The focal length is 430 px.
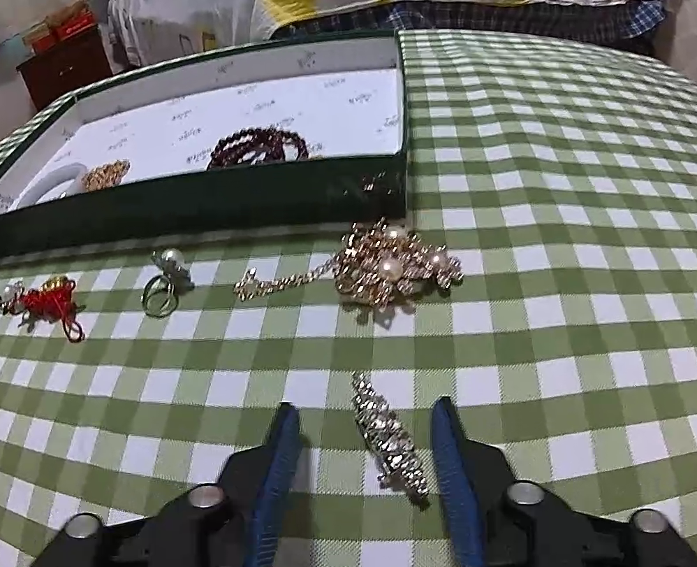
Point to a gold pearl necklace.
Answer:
(396, 266)

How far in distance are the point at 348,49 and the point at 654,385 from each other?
32.3 centimetres

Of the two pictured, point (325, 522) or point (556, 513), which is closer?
point (556, 513)

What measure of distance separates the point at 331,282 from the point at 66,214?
0.514 ft

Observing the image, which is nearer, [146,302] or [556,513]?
[556,513]

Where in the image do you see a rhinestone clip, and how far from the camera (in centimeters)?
(389, 445), 12.2 centimeters

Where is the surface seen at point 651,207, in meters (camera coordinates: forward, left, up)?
(0.186, -0.161, 0.043)

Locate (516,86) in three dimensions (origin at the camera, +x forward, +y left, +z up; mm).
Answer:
(295, -130, 157)

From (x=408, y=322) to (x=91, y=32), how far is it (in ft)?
7.577

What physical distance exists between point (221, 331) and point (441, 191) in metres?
0.124

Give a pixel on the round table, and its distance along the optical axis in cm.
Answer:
(640, 329), 13.8 cm

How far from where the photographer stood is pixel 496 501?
75mm

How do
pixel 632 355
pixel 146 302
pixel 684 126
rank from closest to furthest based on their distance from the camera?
pixel 632 355 < pixel 146 302 < pixel 684 126

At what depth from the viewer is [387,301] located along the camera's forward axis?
0.161 metres

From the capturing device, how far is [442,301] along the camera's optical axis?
161 millimetres

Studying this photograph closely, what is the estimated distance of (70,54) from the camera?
157.9 cm

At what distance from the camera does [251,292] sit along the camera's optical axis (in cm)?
17.5

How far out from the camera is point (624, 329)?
140 millimetres

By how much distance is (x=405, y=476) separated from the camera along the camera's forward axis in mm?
115

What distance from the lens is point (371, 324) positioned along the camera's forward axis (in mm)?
157
